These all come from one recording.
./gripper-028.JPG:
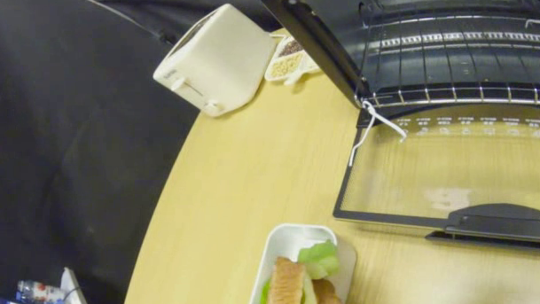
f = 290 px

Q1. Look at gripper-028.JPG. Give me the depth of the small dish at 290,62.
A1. about 49.2 centimetres

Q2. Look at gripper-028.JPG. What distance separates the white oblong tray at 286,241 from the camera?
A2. about 27.1 centimetres

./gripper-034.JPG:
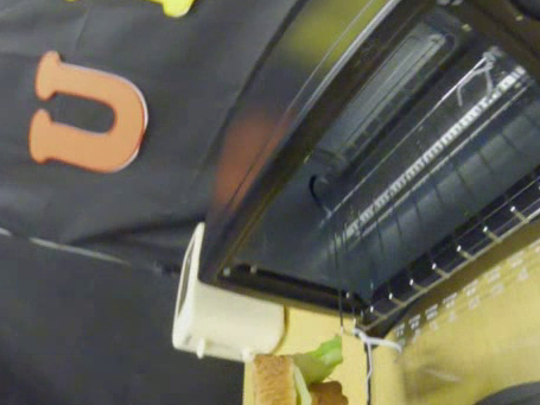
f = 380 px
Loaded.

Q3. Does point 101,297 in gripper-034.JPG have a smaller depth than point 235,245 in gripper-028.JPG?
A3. no

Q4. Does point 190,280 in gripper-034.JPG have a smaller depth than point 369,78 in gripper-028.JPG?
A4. no

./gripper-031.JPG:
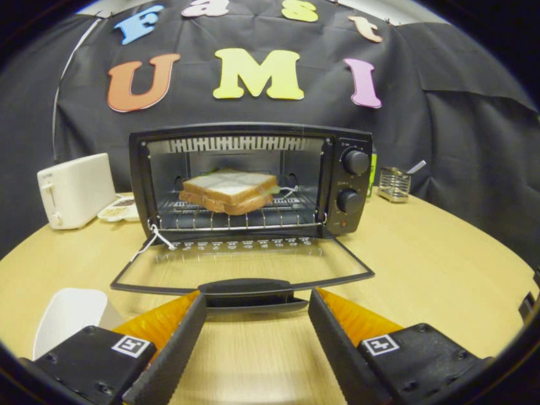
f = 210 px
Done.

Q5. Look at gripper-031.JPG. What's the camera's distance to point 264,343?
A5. about 13.1 centimetres

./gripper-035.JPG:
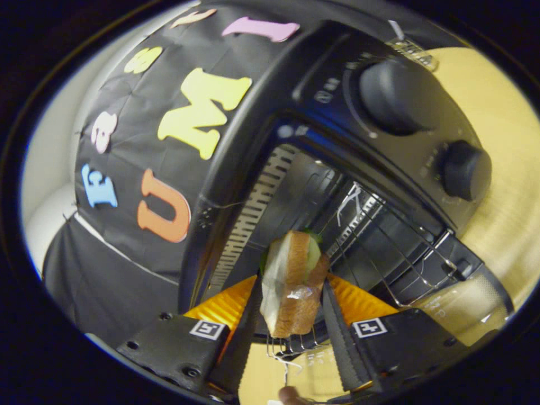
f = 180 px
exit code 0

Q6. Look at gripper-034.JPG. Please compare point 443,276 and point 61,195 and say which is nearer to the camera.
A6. point 443,276

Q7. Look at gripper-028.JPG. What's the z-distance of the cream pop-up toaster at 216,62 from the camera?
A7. about 41.4 centimetres

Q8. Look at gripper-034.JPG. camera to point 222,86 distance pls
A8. about 67.9 centimetres

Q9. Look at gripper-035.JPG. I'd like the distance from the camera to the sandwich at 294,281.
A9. about 10.7 centimetres

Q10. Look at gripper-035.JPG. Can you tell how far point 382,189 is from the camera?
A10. about 7.5 centimetres

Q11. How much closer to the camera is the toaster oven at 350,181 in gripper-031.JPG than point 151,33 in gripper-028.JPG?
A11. 50.7 centimetres

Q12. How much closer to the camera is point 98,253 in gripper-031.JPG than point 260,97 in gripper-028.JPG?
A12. 27.3 centimetres

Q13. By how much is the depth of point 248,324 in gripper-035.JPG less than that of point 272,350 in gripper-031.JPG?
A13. 5.1 centimetres

